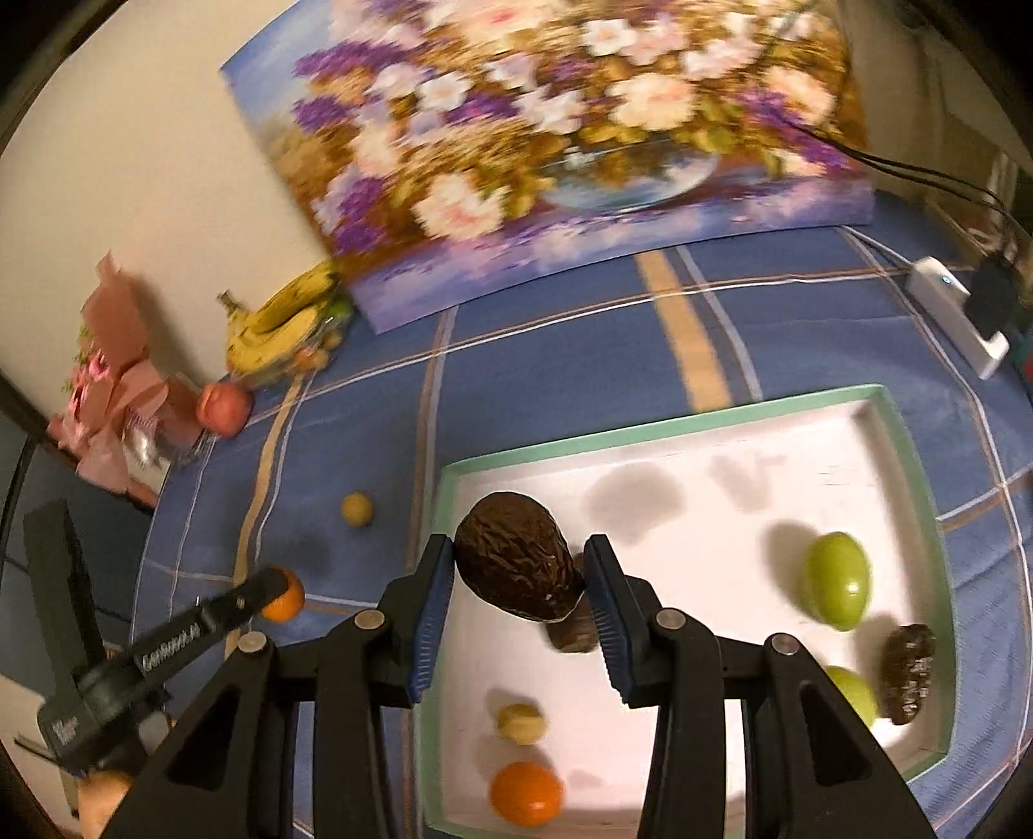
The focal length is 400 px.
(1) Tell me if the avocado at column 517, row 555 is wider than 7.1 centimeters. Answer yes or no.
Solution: No
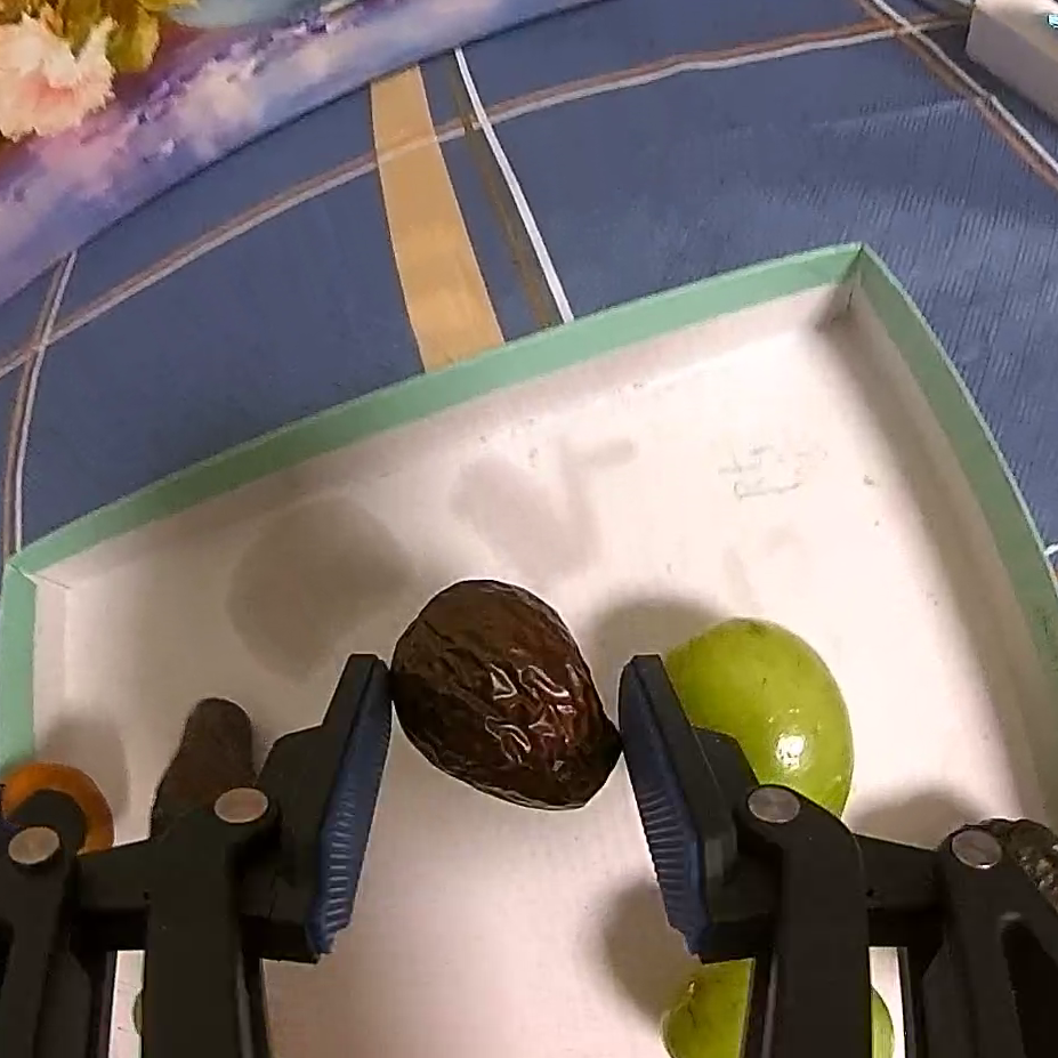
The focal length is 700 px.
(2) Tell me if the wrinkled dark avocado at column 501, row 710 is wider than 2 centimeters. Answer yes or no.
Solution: Yes
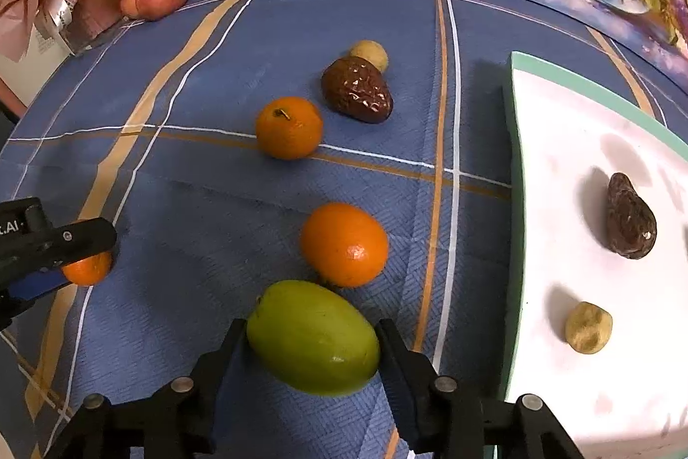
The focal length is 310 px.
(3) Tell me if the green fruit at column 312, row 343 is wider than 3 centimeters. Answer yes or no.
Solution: Yes
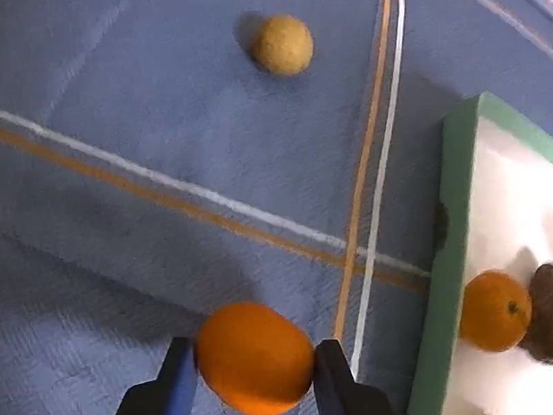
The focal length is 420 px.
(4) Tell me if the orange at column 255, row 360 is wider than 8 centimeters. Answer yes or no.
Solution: No
